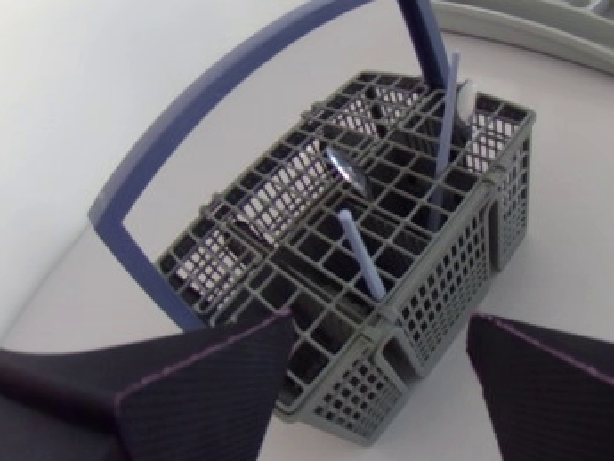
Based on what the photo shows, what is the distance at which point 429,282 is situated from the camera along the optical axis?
200mm

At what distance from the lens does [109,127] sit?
562 mm

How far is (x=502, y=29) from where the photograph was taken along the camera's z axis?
16.81 inches

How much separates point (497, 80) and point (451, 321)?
32.3 centimetres

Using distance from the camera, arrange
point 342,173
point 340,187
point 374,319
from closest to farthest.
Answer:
point 374,319, point 342,173, point 340,187

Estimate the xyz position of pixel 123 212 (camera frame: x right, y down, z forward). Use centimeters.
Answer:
(-7.1, -0.6, 14.4)

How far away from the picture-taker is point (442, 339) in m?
0.242

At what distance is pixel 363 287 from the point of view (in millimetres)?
183

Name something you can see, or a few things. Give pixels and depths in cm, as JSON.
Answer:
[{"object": "spoon", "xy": [340, 166], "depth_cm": 19.8}]

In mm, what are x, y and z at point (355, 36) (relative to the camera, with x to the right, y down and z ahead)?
(71, -325, 620)

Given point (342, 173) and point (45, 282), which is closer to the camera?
point (342, 173)

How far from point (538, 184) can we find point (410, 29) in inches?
7.40

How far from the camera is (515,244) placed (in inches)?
10.80

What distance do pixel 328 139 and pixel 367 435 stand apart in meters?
0.198

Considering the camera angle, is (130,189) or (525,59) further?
(525,59)

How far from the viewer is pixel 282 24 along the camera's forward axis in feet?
0.521

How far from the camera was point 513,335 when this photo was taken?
0.243 feet

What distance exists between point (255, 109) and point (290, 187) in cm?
37.5
